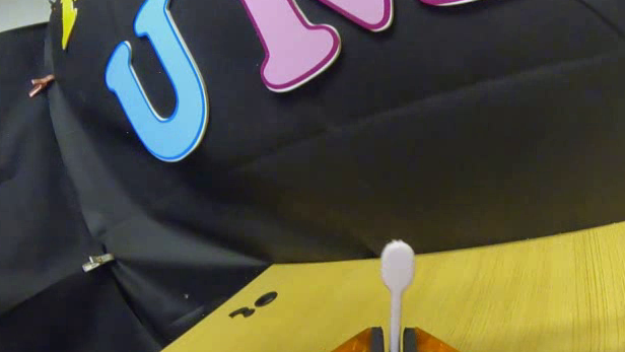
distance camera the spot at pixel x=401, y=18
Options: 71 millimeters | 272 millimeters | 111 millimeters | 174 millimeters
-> 272 millimeters
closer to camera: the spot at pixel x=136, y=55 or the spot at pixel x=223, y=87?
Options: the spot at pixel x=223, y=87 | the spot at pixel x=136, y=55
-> the spot at pixel x=223, y=87
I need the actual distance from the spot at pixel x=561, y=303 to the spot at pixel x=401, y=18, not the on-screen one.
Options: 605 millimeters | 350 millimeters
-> 350 millimeters
